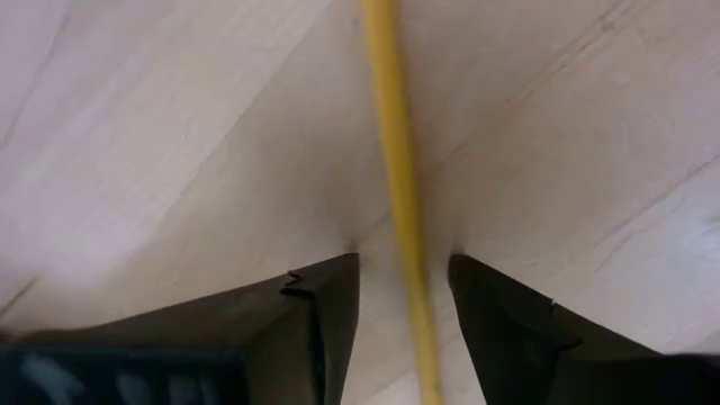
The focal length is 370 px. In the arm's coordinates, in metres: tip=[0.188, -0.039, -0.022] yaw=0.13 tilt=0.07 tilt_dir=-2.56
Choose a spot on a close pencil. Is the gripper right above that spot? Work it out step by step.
Close pencil: pixel (396, 203)
Going straight down, the gripper lands at: (397, 270)
Gap right in the picture ≈ -0.001 m
Gap up in the picture ≈ 0.023 m
Picture right, in the arm's axes = (cos(yaw), sin(yaw)) = (cos(0.13), sin(0.13)) = (0.992, 0.130)
Picture up, in the arm's axes = (-sin(yaw), cos(yaw)) = (-0.130, 0.992)
Move = gap right · picture right + gap up · picture up = -0.001 · (0.992, 0.130) + 0.023 · (-0.130, 0.992) = (-0.004, 0.023) m
Goal = tip + move = (0.188, -0.039) + (-0.004, 0.023) = (0.184, -0.016) m
Length of the move = √((-0.004)² + 0.023²) = 0.023 m
Lined up (within 0.02 m)? 0.023 ≥ 0.02, so no
